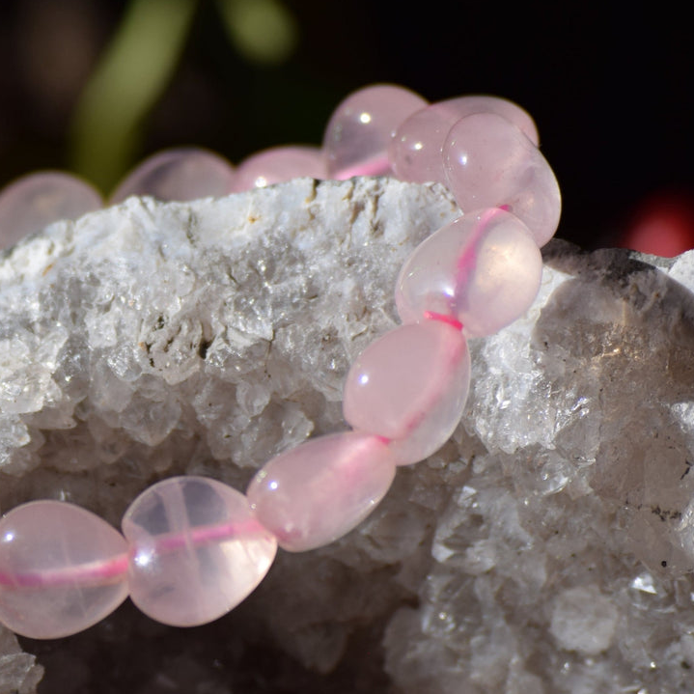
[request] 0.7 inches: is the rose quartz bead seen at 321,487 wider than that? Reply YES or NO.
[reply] NO.
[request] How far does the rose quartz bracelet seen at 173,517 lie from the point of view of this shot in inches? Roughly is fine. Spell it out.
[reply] Six inches.
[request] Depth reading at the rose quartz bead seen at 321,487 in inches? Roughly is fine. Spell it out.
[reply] Five inches.
